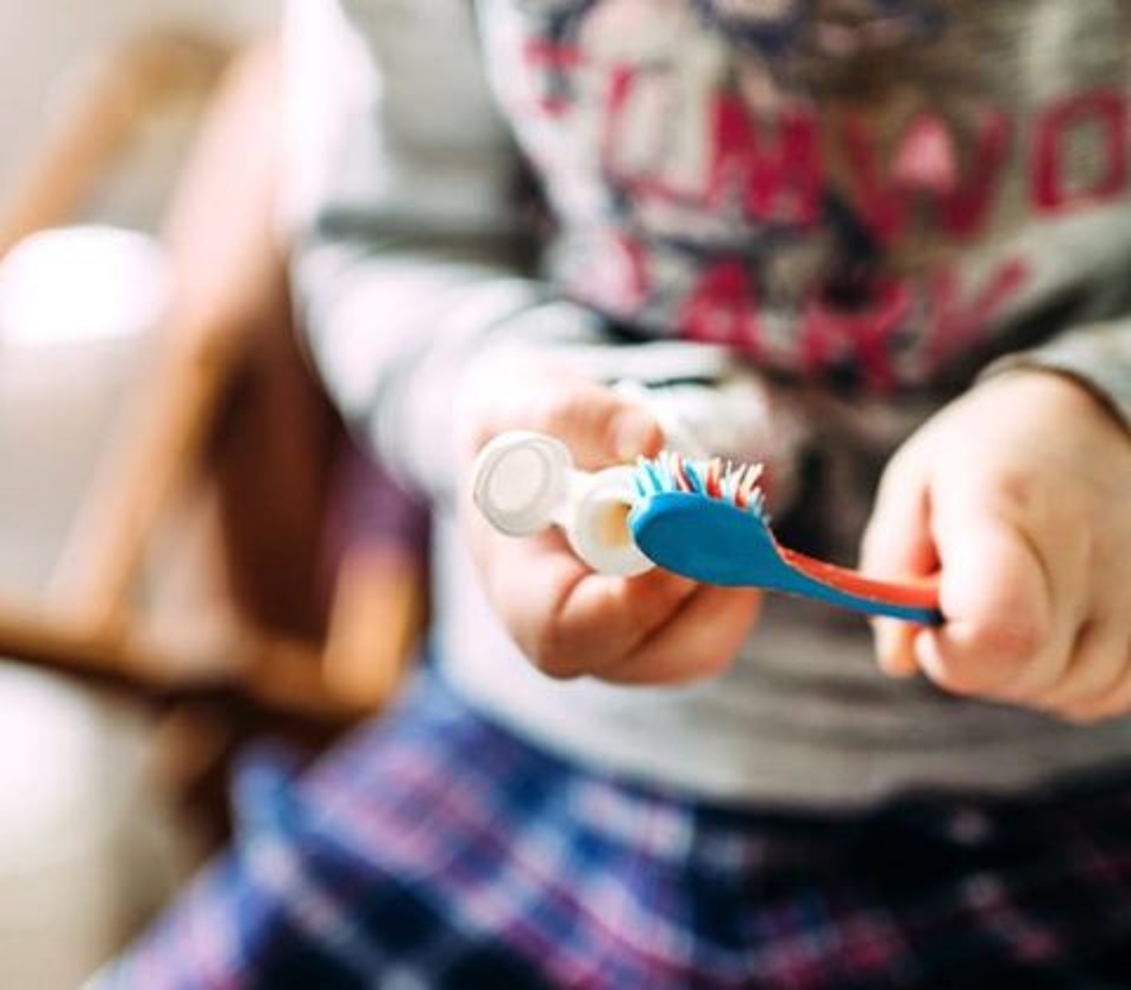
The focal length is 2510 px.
Do you know how wide the white tube cap located at (521,482) is? Measure in millimeters. Spell it out.
Answer: twenty millimetres
For this image, determine the depth of the white tube cap located at (521,482). Measure in millimeters. Spell it out.
Answer: four hundred eighty-seven millimetres
